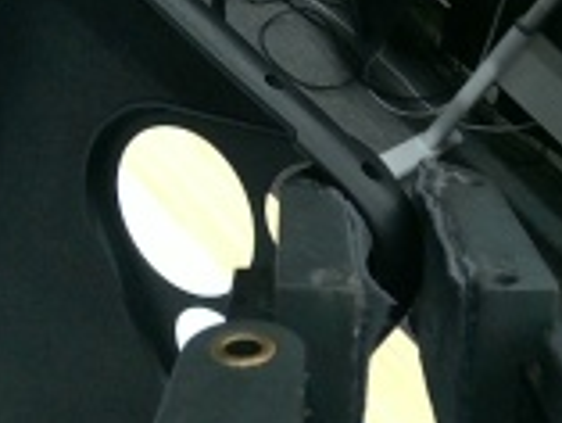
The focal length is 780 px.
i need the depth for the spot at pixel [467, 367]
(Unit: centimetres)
about 7.9 centimetres
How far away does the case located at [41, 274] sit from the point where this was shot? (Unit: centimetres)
about 13.4 centimetres
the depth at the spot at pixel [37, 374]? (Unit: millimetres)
about 147 millimetres
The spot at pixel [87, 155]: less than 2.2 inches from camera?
no
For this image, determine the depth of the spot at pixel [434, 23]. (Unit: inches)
about 79.5 inches
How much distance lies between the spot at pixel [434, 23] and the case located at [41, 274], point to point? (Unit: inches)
about 78.9 inches
